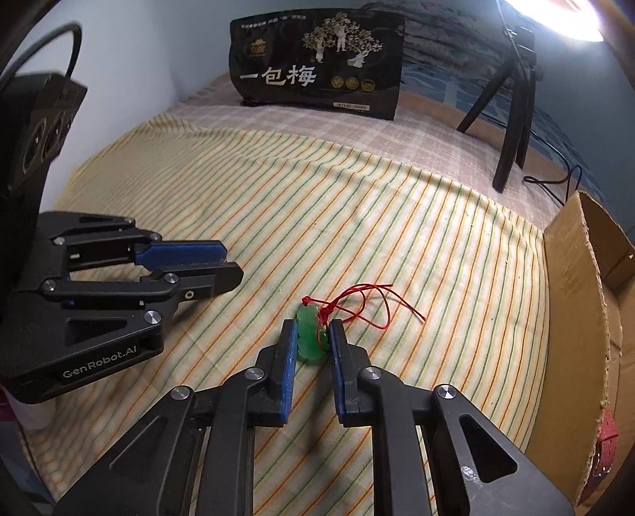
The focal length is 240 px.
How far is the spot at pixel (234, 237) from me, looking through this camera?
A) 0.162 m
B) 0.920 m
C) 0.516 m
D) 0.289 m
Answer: A) 0.162 m
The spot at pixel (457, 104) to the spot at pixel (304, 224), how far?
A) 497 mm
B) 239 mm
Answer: A) 497 mm
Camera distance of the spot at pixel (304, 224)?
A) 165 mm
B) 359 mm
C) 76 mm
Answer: A) 165 mm
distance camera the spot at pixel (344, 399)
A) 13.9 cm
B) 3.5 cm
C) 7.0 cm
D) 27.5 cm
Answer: C) 7.0 cm
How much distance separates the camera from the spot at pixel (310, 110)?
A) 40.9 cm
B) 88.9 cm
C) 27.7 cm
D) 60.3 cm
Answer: C) 27.7 cm
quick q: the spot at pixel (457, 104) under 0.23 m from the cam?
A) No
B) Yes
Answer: A) No
